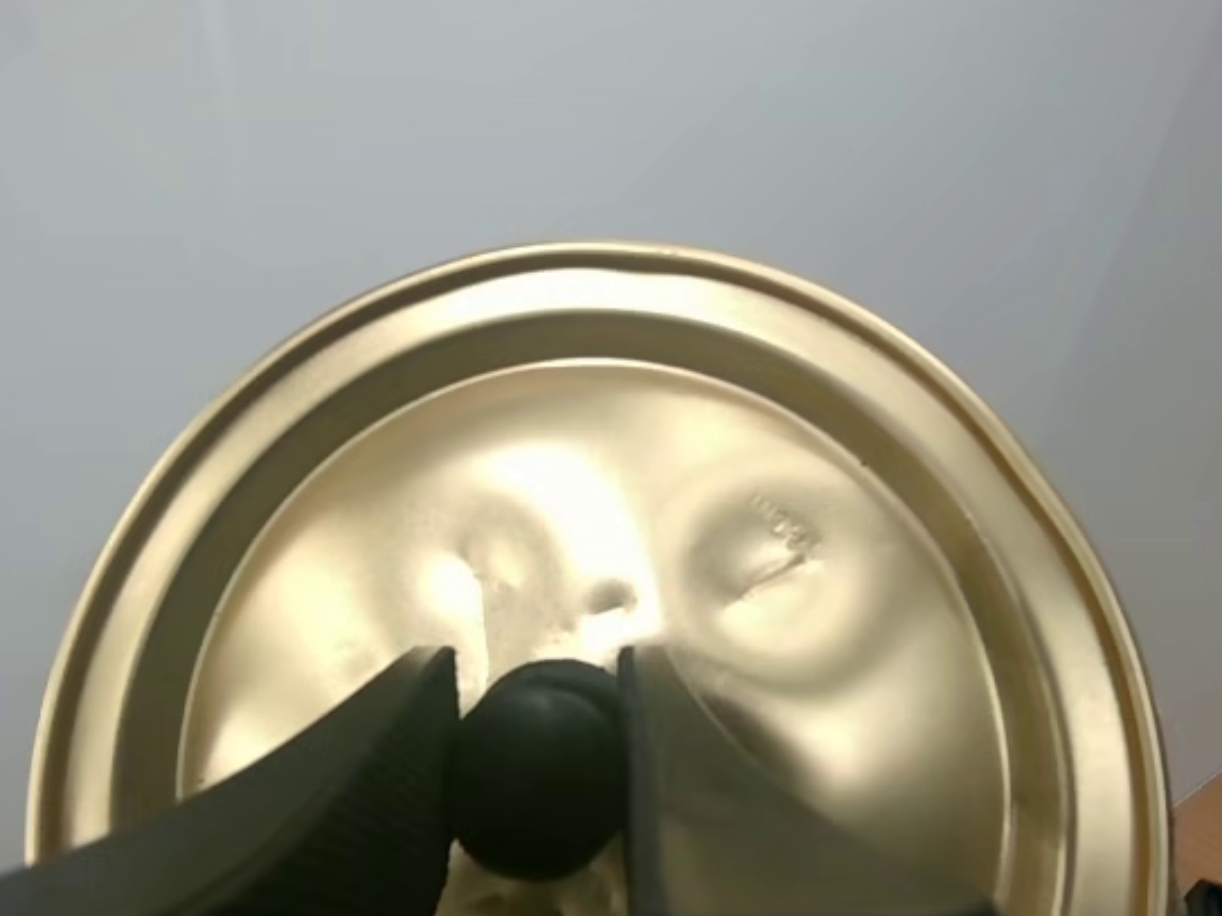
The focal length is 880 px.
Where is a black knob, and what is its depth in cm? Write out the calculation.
Location: (538, 757)
Opposite edges: (536, 662), (536, 878)
Apparent size = 878 - 662 = 216 px
Actual size ~ 2.7 cm
Depth = focal length * actual size / apparent size = 880 * 2.7 / 216 = 11.0 cm
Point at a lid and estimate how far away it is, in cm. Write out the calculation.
Location: (588, 453)
Opposite edges: (124, 519), (1139, 664)
Apparent size = sqrt((1139 - 124)**2 + (664 - 519)**2) = 1025 px
Actual size ~ 15.4 cm
Depth = focal length * actual size / apparent size = 880 * 15.4 / 1025 = 13.2 cm
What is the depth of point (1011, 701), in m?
0.130
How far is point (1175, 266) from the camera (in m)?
0.512
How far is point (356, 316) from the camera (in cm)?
14.6
